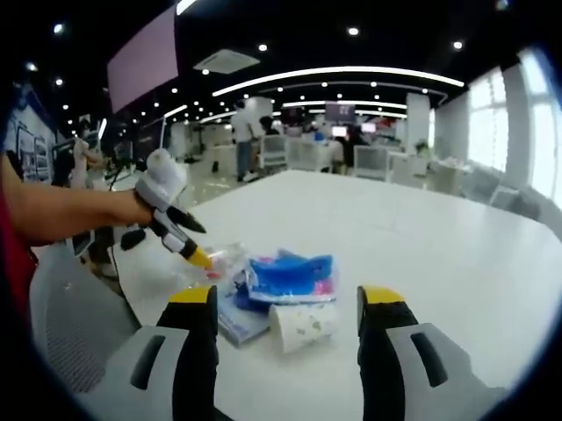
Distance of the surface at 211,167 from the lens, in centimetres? About 467.7 centimetres.
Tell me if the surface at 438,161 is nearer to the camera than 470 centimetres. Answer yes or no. Yes.
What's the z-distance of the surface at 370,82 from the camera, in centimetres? It's about 377.8 centimetres away.
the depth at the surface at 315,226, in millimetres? Depth: 534 millimetres.
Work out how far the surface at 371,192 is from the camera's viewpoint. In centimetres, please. Somewhere near 82.7 centimetres.
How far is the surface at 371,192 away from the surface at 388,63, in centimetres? Best guess: 363.7 centimetres.
